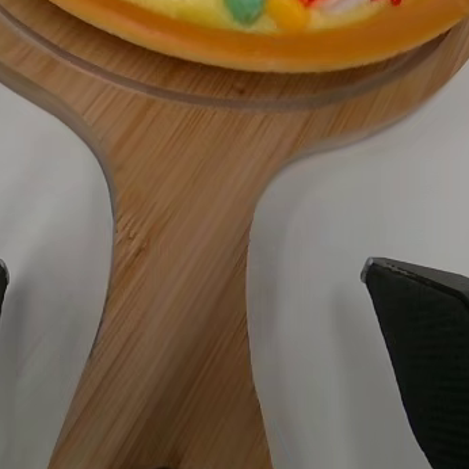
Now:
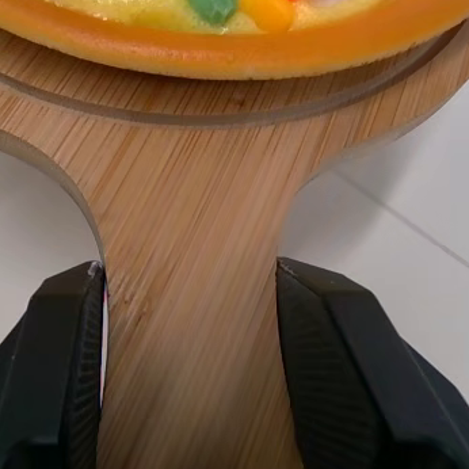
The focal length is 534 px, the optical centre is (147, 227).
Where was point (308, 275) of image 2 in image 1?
on the gripper
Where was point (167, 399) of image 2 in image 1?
moved
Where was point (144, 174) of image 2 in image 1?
moved
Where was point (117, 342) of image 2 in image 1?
moved
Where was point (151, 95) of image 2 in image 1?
moved
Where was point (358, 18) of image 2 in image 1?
moved
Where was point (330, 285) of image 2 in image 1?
on the gripper
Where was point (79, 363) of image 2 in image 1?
on the gripper
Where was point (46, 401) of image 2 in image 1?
on the gripper
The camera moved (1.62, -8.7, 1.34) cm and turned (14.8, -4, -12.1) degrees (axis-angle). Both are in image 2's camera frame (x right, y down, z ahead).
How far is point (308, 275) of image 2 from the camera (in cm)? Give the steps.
In image 1: it moves with the camera, so can't triangulate
Estimated depth ≈ 8.6 cm
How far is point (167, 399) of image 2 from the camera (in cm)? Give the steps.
In image 1: it moved, so can't triangulate
Estimated depth ≈ 8.6 cm
